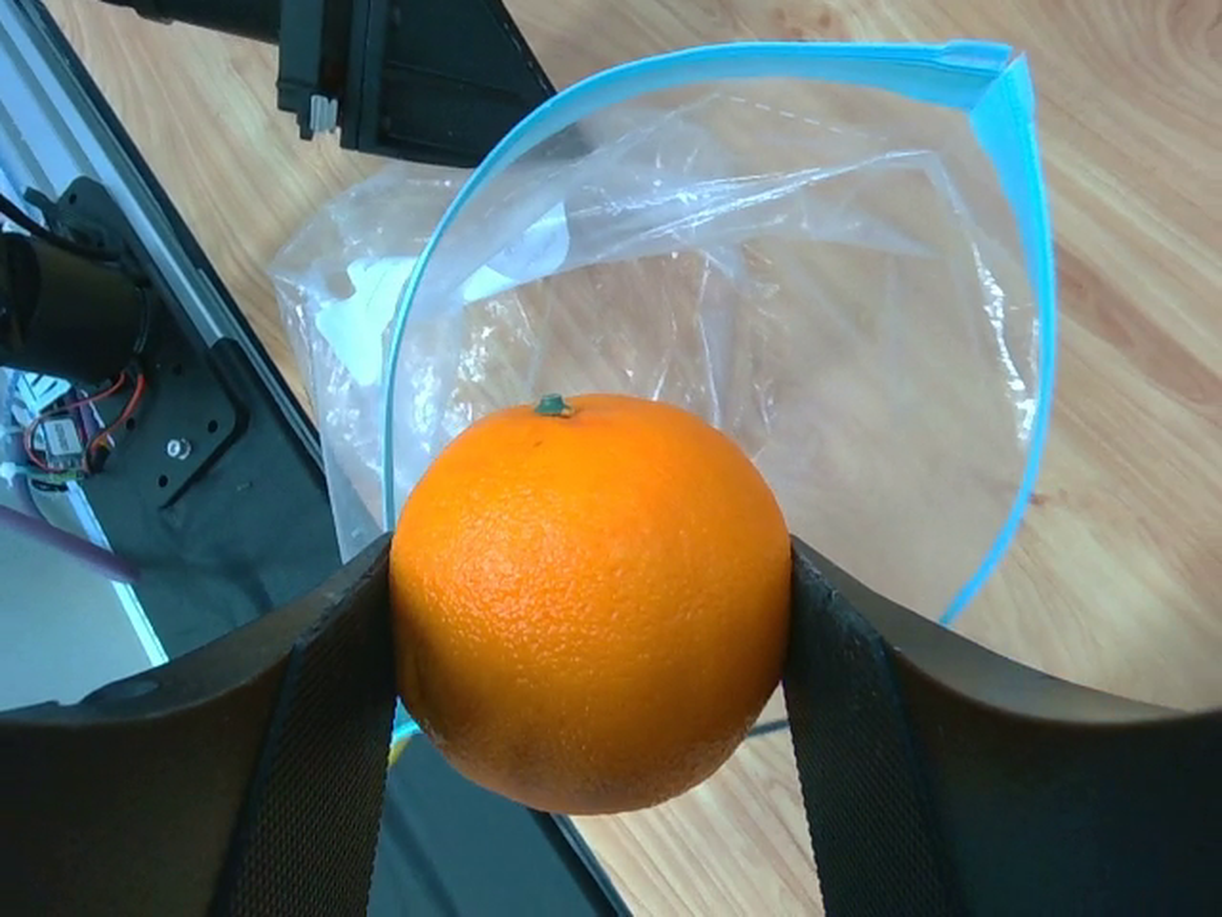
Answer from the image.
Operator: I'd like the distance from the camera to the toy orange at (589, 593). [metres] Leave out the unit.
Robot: 0.105
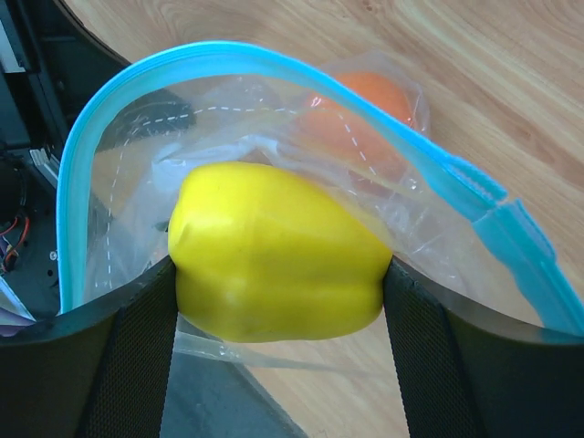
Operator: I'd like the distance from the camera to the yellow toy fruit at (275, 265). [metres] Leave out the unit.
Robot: 0.114
